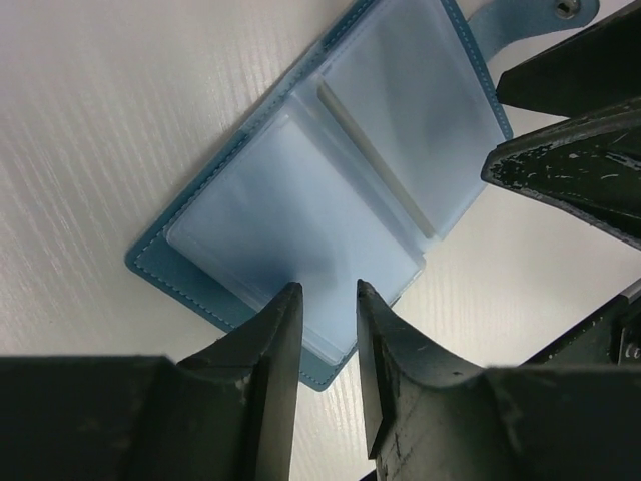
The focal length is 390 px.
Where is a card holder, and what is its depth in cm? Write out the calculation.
Position in the image: (348, 174)
Endpoints: (221, 327), (466, 25)
Apparent span = sqrt((466 - 221)^2 + (327 - 25)^2) = 389 px
True span ≈ 15.8 cm
Depth = focal length * true span / apparent span = 390 * 15.8 / 389 = 15.8 cm
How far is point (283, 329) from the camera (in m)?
0.10
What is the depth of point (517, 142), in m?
0.13
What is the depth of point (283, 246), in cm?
14.1
